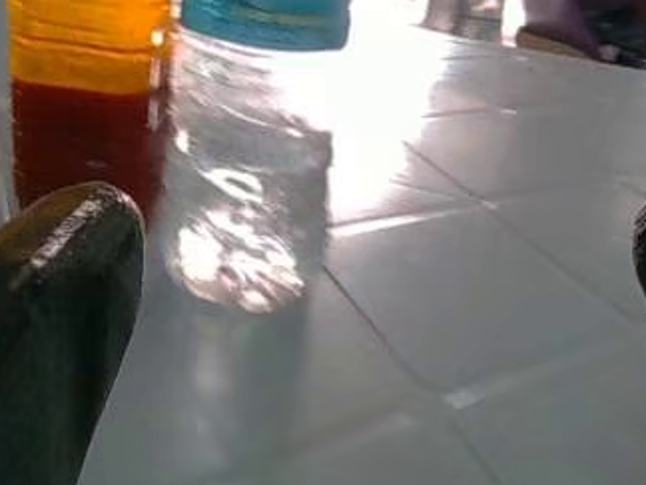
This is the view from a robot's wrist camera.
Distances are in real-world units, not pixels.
### Pixel (10, 304) and pixel (322, 370): distance?
20.4 cm

### Pixel (130, 106) and pixel (60, 382): distance?
24.6 cm

### Pixel (26, 300) and pixel (104, 302): distance?
1.5 cm

### Estimate how far from the lens pixel (10, 304) is.
6.9 cm

### From the viewpoint of this shot, is pixel (60, 382) under 3 cm away?
no

### Checking: how far is pixel (322, 370) from my camera right now?
26.8 cm

### How far back from the lens is pixel (26, 300)?
7.0 cm

